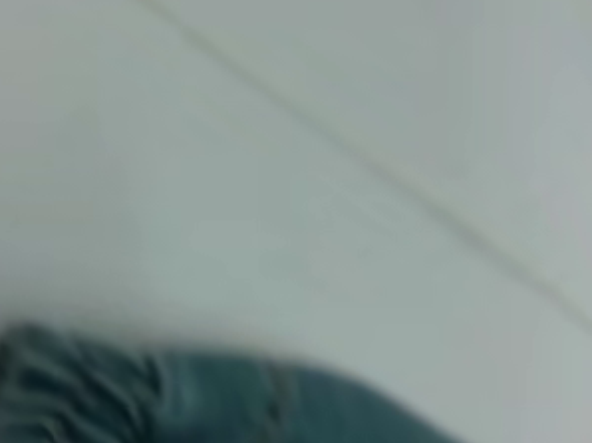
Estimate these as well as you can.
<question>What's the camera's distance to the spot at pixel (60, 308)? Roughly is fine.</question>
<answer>about 30 centimetres</answer>
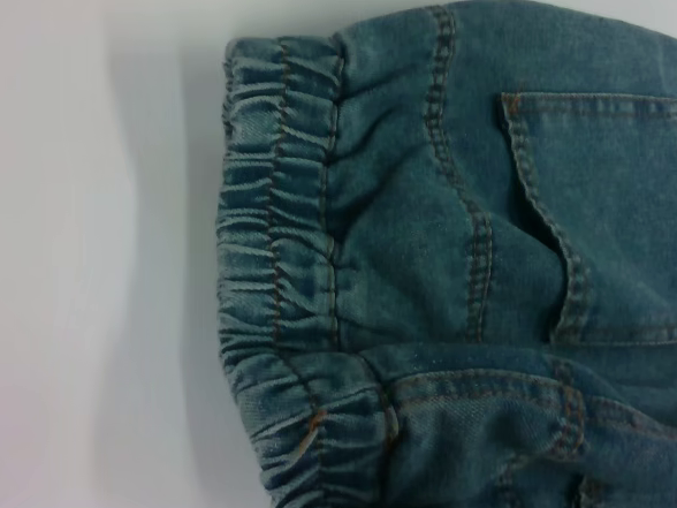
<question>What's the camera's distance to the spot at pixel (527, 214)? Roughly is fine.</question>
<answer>about 29 centimetres</answer>
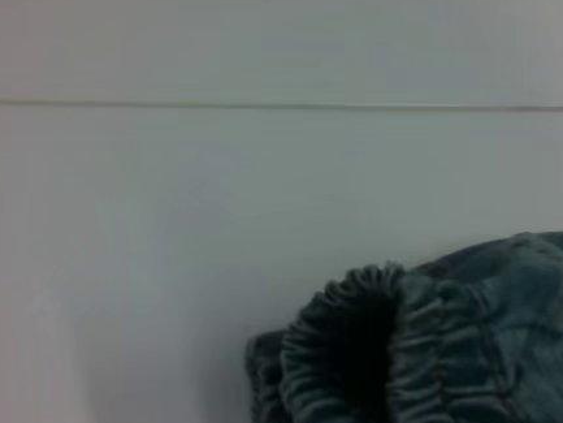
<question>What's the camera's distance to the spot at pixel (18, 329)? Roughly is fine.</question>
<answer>about 27 centimetres</answer>
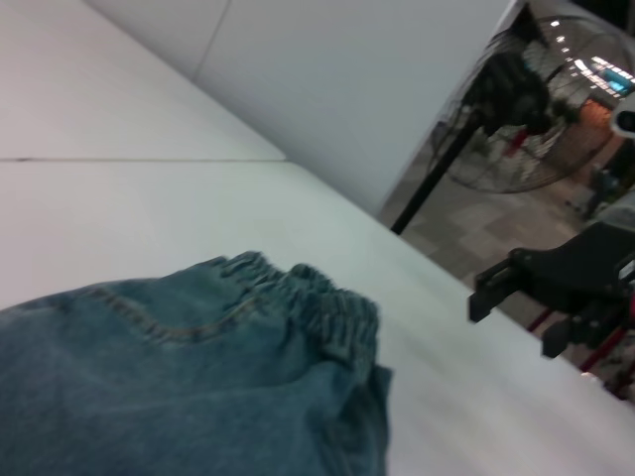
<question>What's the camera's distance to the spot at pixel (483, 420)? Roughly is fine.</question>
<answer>about 52 centimetres</answer>
